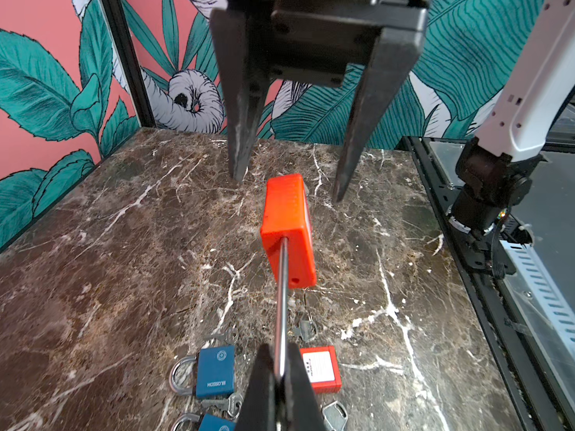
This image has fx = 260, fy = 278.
How far into the scene is the spot at pixel [496, 97], counting from the camera? Measure in m. Return JSON.
Answer:
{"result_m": 0.630}
Give me the depth of the spot at pixel [282, 408]. Measure in m. Return JSON.
Answer:
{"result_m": 0.071}
The spot at pixel [532, 336] or the spot at pixel [48, 142], farther from camera? Return JSON.
Answer:
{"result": "spot at pixel [48, 142]"}
Need depth of the spot at pixel [26, 160] from the camera. Measure in m. Return JSON.
Answer:
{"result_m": 0.457}
What distance is the spot at pixel [393, 172] from the camera at? Measure in m. Return JSON.
Answer:
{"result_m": 0.596}
